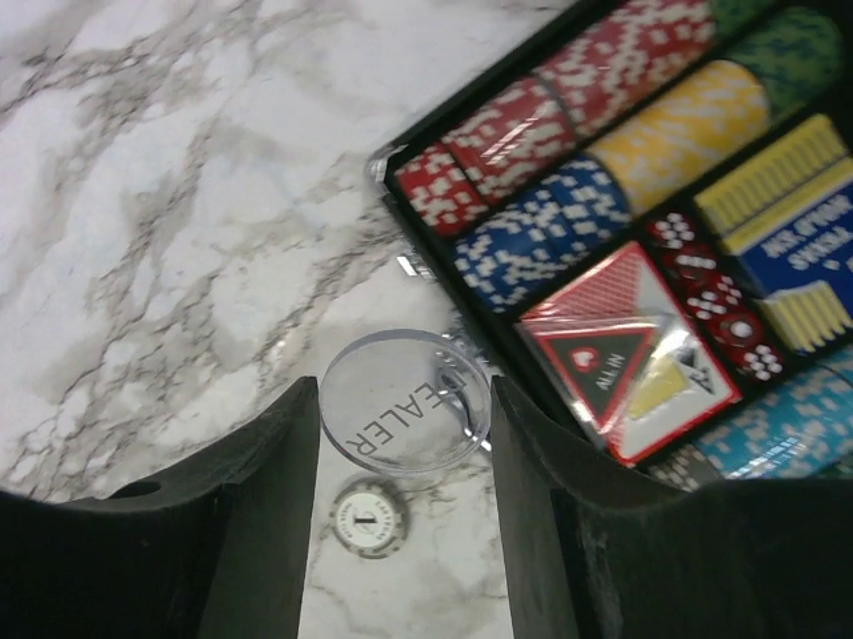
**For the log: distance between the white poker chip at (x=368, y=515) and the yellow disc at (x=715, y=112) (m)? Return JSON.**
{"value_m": 0.258}

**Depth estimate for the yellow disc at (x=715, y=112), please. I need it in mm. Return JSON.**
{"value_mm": 216}

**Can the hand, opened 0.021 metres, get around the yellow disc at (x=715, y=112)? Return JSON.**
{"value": false}

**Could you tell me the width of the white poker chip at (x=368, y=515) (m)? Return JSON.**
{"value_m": 0.046}

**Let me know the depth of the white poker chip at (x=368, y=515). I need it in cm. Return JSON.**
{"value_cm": 28.9}

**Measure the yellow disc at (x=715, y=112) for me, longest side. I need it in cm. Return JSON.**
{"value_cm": 6.9}

